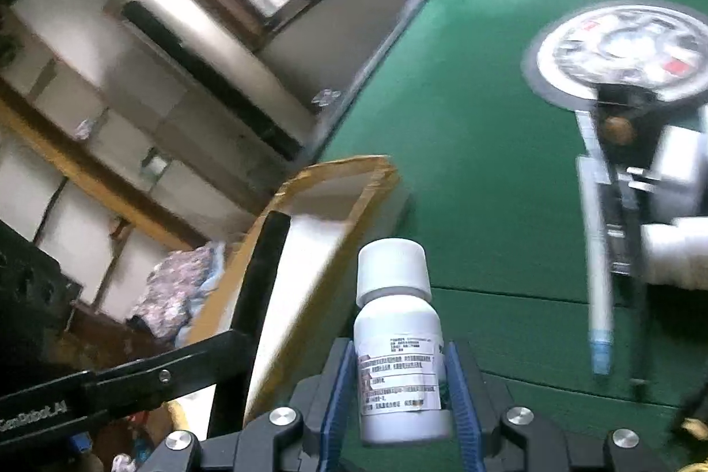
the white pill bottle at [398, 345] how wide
Around 1.2 inches.

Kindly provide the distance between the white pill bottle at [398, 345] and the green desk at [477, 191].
Around 7.1 inches.

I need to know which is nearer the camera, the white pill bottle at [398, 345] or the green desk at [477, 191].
The white pill bottle.

